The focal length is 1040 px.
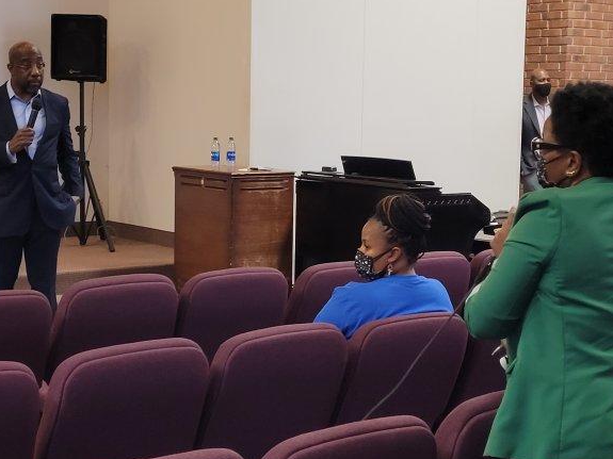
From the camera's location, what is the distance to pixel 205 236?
653cm

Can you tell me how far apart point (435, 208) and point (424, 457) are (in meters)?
3.99

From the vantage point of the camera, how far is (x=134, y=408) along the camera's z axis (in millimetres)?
2361

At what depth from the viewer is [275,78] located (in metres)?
7.15

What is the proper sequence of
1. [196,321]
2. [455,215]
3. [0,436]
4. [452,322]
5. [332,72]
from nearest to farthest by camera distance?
[0,436] → [452,322] → [196,321] → [455,215] → [332,72]

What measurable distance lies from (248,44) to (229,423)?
4.83m

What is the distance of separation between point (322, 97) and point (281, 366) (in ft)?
16.4

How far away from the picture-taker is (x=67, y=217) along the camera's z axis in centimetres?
489

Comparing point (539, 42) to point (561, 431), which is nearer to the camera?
point (561, 431)

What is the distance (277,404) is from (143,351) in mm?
435

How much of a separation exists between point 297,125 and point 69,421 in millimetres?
5144

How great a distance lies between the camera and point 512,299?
70.9 inches

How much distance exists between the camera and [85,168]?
309 inches

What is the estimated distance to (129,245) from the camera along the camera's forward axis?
26.6 ft

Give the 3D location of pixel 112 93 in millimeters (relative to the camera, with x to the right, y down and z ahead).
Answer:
(-1582, -1113, 8476)

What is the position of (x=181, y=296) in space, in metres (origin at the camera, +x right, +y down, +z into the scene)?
(-0.41, 0.22, 3.46)

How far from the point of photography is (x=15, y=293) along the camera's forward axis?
3.19 m

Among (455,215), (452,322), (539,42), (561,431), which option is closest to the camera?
(561,431)

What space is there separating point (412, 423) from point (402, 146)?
592 centimetres

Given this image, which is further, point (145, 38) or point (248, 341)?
point (145, 38)

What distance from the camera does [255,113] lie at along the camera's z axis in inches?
280

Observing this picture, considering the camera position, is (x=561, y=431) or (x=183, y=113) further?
(x=183, y=113)

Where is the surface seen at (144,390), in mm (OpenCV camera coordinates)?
(-364, 362, 2344)
